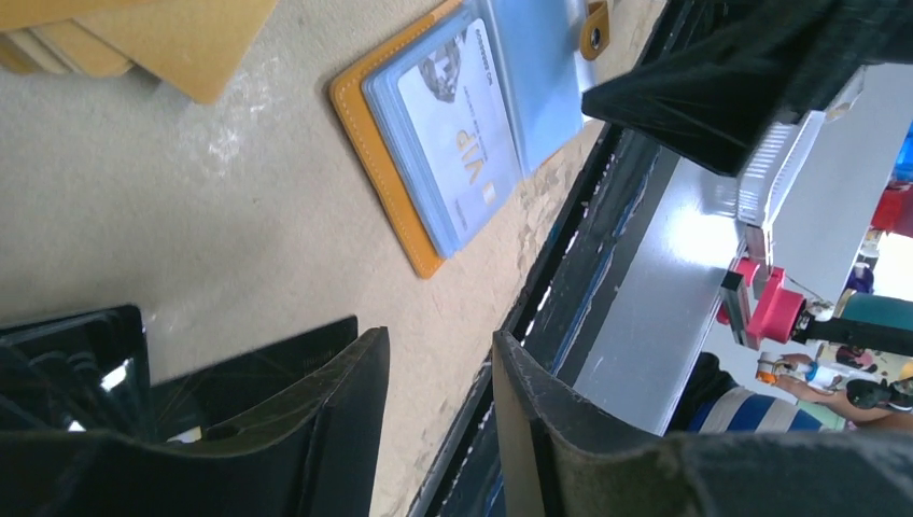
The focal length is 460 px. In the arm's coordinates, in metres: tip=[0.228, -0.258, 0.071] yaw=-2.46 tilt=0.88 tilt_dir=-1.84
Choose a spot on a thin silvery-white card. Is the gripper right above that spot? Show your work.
Thin silvery-white card: at (448, 86)
Going straight down, the gripper lands at: (331, 278)
Error right in the image ≈ 0.053 m
Error up in the image ≈ 0.074 m
Image right, in the arm's axes = (cos(yaw), sin(yaw)) = (cos(-2.46), sin(-2.46)) = (-0.777, -0.630)
Image up, in the arm's axes = (-sin(yaw), cos(yaw)) = (0.630, -0.777)
Move = error right * image right + error up * image up = 0.053 * (-0.777, -0.630) + 0.074 * (0.630, -0.777) = (0.005, -0.091) m
Goal = tip + move = (0.228, -0.258) + (0.005, -0.091) = (0.233, -0.349) m
Length of the move = sqrt(0.005^2 + (-0.091)^2) = 0.091 m
Lined up (within 0.02 m)? 0.091 >= 0.02, so no
